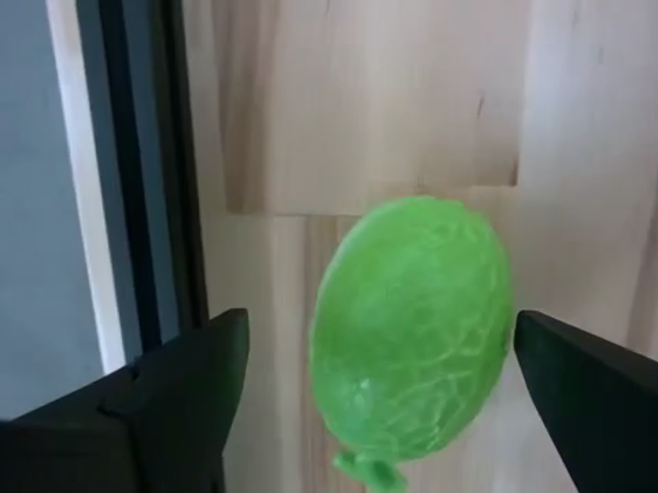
Q1. What's nearer the camera in this picture, pixel x=287, y=467 or the black frame rail at x=145, y=180? Answer in a sentence.
A1. Between pixel x=287, y=467 and the black frame rail at x=145, y=180, the one that comes first in depth is the black frame rail at x=145, y=180.

Q2. What's the camera's distance to the bright green toy fruit at x=411, y=329? Answer in a sentence.
A2. The bright green toy fruit at x=411, y=329 is at a depth of 100 mm.

Q3. Could you work out the distance between the black frame rail at x=145, y=180 and the bright green toy fruit at x=411, y=329? Answer in a sentence.
A3. The estimated distance from the bright green toy fruit at x=411, y=329 to the black frame rail at x=145, y=180 is 82 mm.

